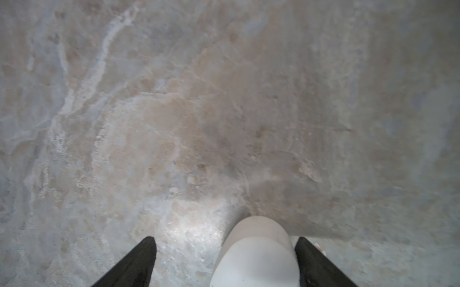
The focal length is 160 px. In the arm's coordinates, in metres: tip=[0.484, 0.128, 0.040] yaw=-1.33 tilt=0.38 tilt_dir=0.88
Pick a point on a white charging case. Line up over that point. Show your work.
White charging case: pixel (256, 253)
Spot straight below the gripper: (226, 227)
Offset right in the picture ≈ 0.021 m
Offset up in the picture ≈ 0.008 m, after correcting for the viewing angle (in raw pixels, the point is below the landing spot)
Picture right, in the arm's axes = (cos(yaw), sin(yaw)) = (cos(-1.33), sin(-1.33)) = (0.238, -0.971)
Picture up, in the arm's axes = (-sin(yaw), cos(yaw)) = (0.971, 0.238)
Move = offset right * picture right + offset up * picture up = 0.021 * (0.238, -0.971) + 0.008 * (0.971, 0.238) = (0.013, -0.018) m
Goal = tip + move = (0.484, 0.128) + (0.013, -0.018) = (0.497, 0.110) m
Distance to move = sqrt(0.013^2 + (-0.018)^2) = 0.022 m
Lined up to begin with (within 0.02 m)? 0.022 >= 0.02, so no
